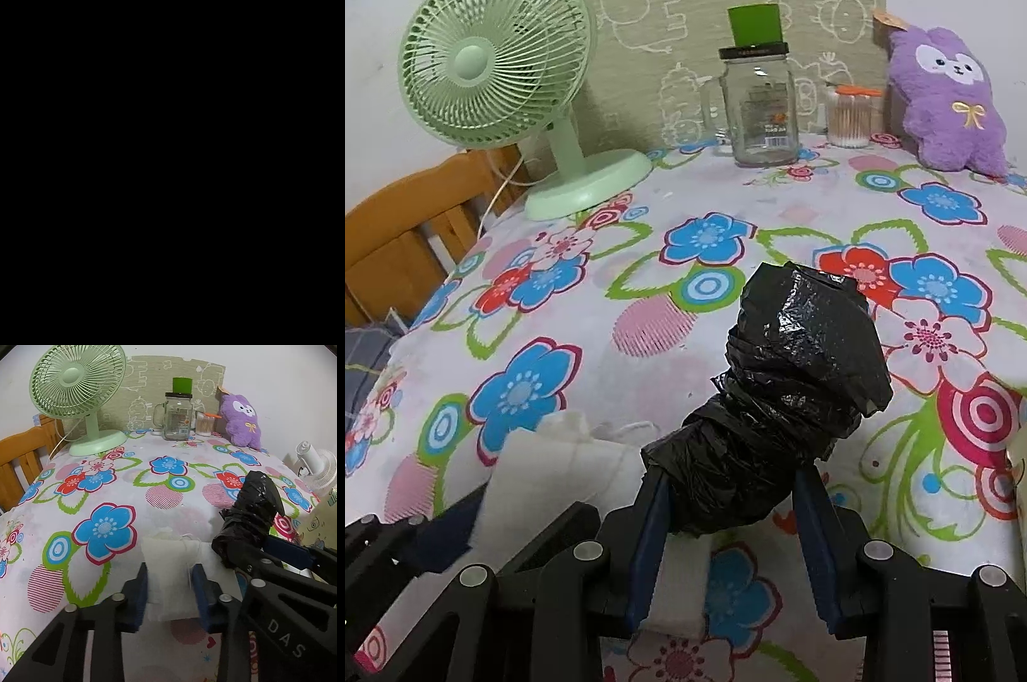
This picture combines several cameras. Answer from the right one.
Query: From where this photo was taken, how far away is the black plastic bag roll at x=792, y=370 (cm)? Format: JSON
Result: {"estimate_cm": 11.0}
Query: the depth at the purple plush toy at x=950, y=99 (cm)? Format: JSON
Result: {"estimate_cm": 29.2}
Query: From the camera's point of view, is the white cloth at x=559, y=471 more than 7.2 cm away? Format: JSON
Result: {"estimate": true}
